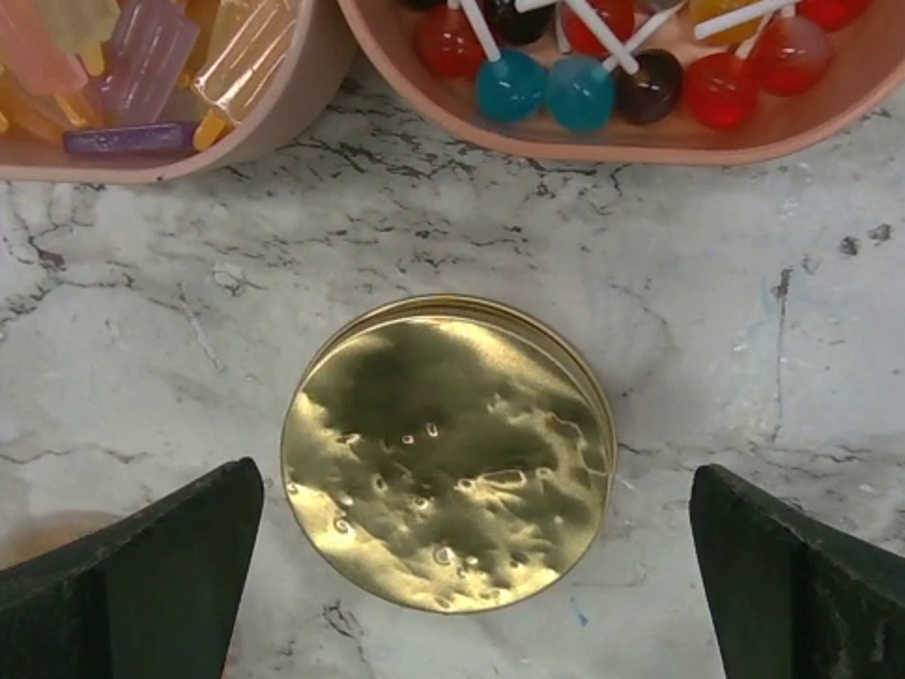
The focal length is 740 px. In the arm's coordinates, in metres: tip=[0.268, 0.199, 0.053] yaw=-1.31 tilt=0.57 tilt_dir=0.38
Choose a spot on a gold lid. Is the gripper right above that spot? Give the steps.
Gold lid: at (451, 438)
Going straight down, the gripper lands at: (487, 434)
Gap right in the image ~ -0.009 m
Gap up in the image ~ -0.001 m
Image right, in the arm's axes = (cos(yaw), sin(yaw)) = (cos(-1.31), sin(-1.31)) = (0.258, -0.966)
Image up, in the arm's axes = (-sin(yaw), cos(yaw)) = (0.966, 0.258)
Move = gap right * image right + gap up * image up = -0.009 * (0.258, -0.966) + (-0.001) * (0.966, 0.258) = (-0.003, 0.008) m
New position = tip + move = (0.268, 0.199) + (-0.003, 0.008) = (0.265, 0.207) m
Distance to move = sqrt((-0.003)**2 + 0.008**2) = 0.009 m
Lined up (within 0.02 m)? 0.009 < 0.02, so yes
